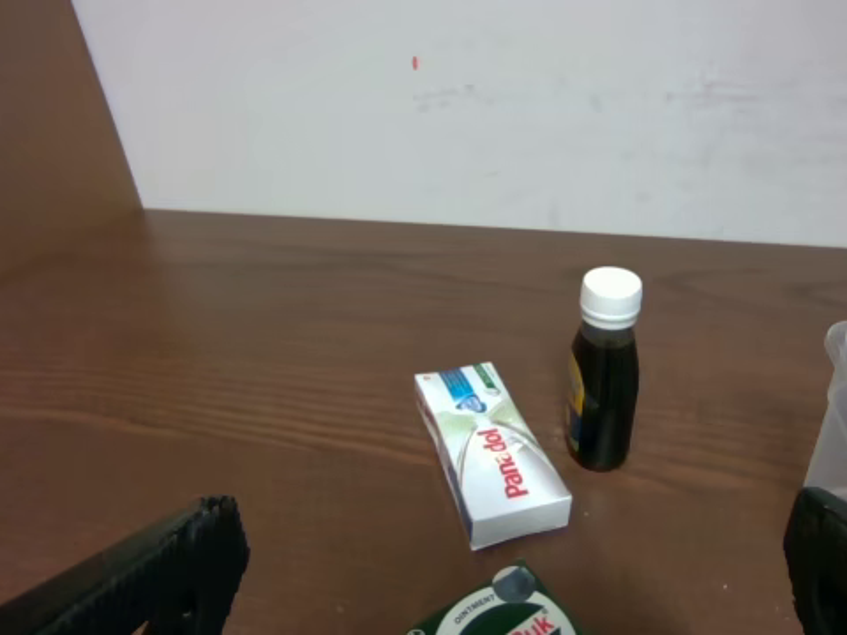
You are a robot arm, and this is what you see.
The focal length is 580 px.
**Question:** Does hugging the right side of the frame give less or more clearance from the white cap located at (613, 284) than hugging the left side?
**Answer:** less

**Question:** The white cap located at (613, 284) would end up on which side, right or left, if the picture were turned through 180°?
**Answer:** left

